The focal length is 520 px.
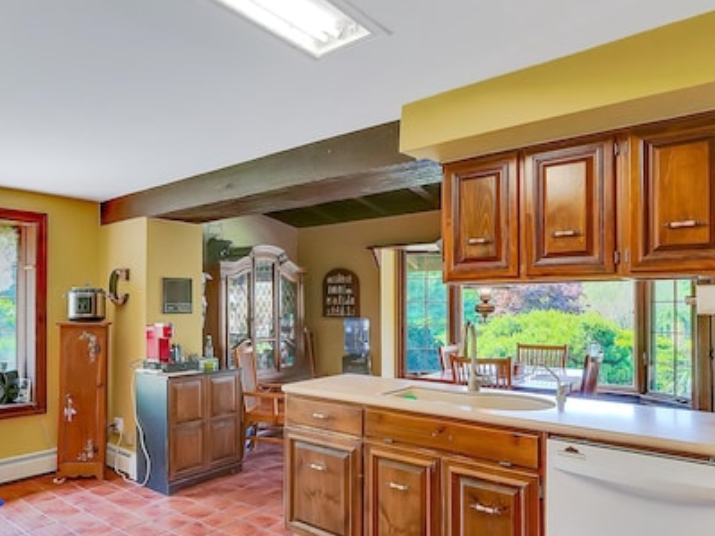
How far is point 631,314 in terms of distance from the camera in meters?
4.66

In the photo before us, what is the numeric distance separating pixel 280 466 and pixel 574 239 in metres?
3.08

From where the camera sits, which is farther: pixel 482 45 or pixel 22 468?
pixel 22 468

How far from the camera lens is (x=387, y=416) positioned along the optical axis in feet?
8.22

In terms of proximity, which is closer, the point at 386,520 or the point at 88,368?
the point at 386,520

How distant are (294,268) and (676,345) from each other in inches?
148

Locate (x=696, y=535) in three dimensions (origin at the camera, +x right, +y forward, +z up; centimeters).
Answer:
(109, 180, -88)

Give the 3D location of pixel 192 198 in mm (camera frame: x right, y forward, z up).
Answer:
(-1187, 3594, 493)

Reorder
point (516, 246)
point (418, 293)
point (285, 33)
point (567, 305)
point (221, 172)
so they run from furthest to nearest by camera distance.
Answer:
point (418, 293) → point (567, 305) → point (221, 172) → point (516, 246) → point (285, 33)

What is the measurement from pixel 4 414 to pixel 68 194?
1804 millimetres

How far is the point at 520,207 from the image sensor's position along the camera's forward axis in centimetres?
244

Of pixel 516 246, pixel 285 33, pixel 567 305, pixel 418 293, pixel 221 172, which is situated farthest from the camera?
pixel 418 293

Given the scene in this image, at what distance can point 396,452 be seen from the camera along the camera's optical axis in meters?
2.46

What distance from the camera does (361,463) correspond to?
258 centimetres

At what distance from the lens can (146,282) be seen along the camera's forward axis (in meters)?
3.88

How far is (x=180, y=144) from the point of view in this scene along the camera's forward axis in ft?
9.50

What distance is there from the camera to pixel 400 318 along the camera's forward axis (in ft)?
18.8

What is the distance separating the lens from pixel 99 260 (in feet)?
14.0

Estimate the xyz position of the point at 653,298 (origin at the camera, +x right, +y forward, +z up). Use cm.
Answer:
(239, 463, -28)

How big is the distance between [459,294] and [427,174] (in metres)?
2.90

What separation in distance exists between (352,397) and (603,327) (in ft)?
9.74

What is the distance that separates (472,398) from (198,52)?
2.13m

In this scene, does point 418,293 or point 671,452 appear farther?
point 418,293
